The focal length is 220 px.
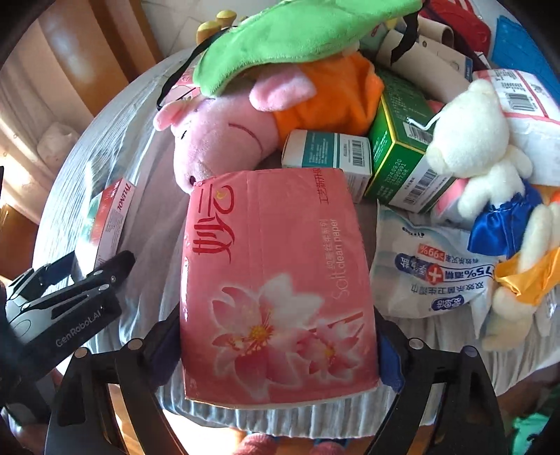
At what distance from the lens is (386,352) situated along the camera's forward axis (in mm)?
70

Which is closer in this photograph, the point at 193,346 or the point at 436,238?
the point at 193,346

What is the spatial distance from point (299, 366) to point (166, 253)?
0.408 feet

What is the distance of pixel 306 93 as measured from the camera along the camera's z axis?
0.116m

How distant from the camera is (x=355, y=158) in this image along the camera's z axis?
0.426 ft

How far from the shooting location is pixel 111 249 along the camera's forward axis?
0.146 metres

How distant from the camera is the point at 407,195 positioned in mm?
127

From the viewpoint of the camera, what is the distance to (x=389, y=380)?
0.062 meters

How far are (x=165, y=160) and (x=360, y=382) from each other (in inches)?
9.30

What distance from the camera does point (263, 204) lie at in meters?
0.101

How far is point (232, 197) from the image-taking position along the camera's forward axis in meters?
0.103

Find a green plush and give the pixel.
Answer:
(298, 39)

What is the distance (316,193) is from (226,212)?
0.044m

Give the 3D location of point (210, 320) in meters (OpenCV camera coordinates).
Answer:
(-0.027, 0.036, 0.082)

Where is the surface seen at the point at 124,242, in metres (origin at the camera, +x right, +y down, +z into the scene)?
(-0.134, 0.007, 0.155)

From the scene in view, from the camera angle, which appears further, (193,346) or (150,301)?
(150,301)

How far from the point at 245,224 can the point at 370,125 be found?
0.399 feet

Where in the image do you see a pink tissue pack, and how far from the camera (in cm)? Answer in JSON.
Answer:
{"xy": [277, 280], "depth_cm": 8.8}

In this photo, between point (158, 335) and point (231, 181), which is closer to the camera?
point (158, 335)
